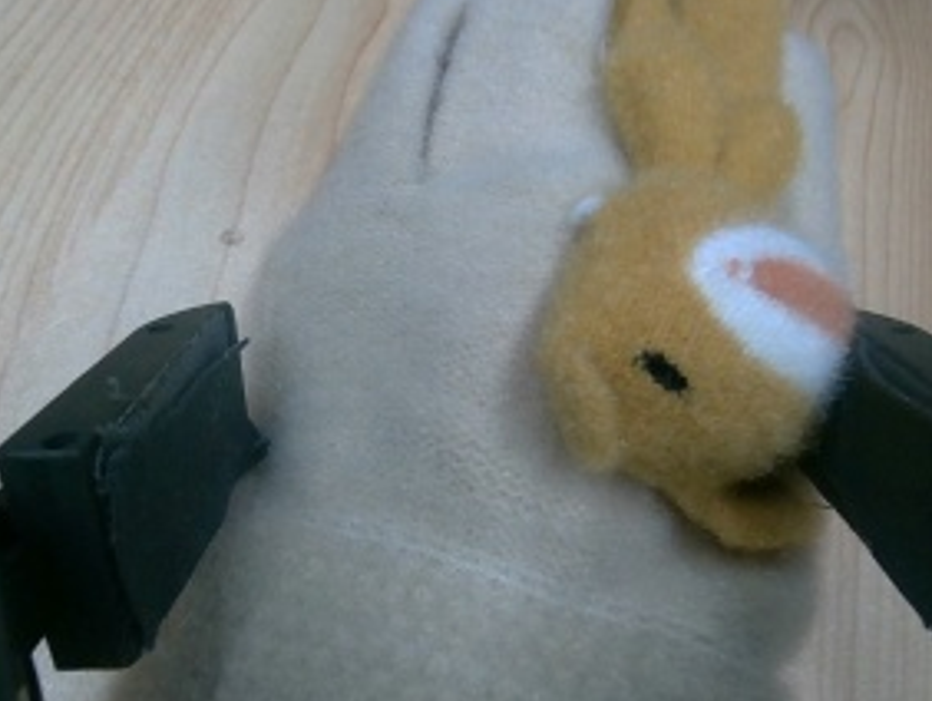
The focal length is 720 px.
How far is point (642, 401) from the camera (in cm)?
7.8
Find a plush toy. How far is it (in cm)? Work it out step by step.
Location: (699, 322)
Opposite edges: (582, 228), (826, 272)
Size in the image = sqrt((826 - 582)**2 + (272 - 228)**2) = 248 px
True size ~ 2.7 cm
Depth = focal length * true size / size in the image = 720 * 2.7 / 248 = 7.8 cm
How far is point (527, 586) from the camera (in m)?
0.08
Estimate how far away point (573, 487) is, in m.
0.08
